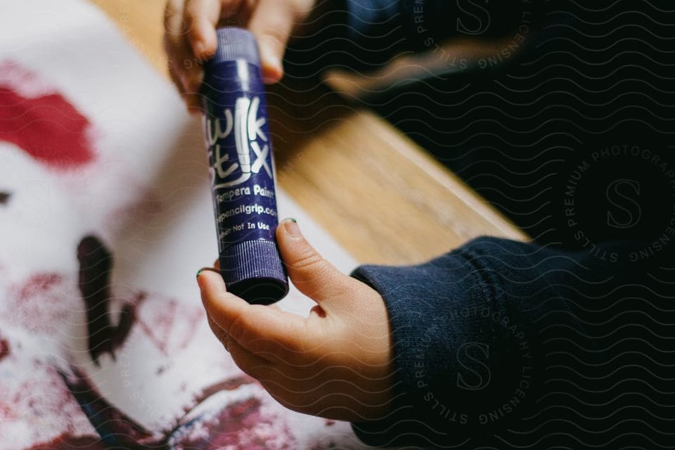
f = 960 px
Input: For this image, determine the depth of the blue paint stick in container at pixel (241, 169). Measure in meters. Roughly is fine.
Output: 0.30
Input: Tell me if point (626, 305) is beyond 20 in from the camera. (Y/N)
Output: N
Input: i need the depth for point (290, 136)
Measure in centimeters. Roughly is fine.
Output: 36
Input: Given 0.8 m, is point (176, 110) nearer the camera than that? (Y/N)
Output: Y
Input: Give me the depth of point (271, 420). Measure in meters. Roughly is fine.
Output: 0.31
